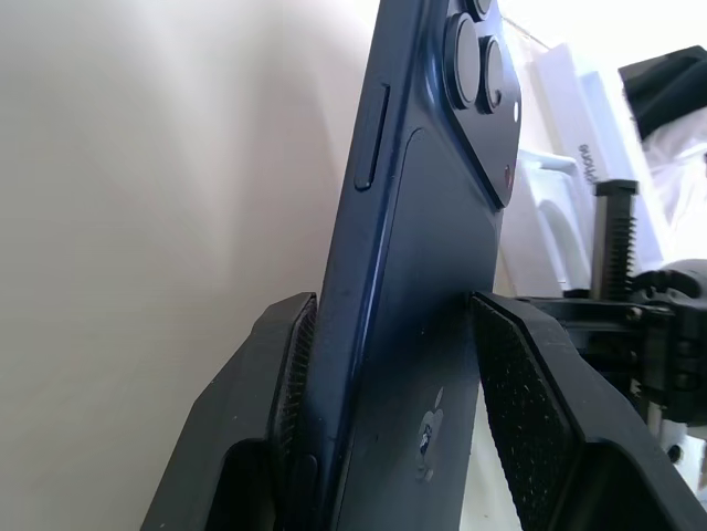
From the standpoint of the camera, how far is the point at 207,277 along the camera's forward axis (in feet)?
0.36

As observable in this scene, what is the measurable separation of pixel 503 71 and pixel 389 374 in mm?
108

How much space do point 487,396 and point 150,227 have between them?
0.09 meters

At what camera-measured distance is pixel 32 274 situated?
8.3 centimetres

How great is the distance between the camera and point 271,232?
12.7 centimetres

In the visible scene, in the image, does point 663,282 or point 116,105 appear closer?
point 116,105

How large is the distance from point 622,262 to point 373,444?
13.6 cm

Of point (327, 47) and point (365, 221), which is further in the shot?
point (327, 47)

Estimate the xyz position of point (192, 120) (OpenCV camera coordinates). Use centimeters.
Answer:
(-4.5, -4.0, 11.9)

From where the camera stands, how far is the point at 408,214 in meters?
0.09

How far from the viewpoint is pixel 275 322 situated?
8.4cm

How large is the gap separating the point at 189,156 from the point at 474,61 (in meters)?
0.08

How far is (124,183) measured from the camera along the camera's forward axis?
0.10 metres

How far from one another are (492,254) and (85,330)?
0.403 feet

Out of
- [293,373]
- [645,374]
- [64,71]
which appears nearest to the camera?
[293,373]

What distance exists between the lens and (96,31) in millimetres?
106

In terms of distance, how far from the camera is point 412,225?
0.290 feet

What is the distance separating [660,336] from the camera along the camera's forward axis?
134mm

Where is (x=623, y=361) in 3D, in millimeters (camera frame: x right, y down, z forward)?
(90, 32, 144)

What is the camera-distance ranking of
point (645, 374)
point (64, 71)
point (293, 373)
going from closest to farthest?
point (293, 373) → point (64, 71) → point (645, 374)

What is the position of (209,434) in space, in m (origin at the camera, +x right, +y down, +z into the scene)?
(-0.020, 0.024, 0.061)
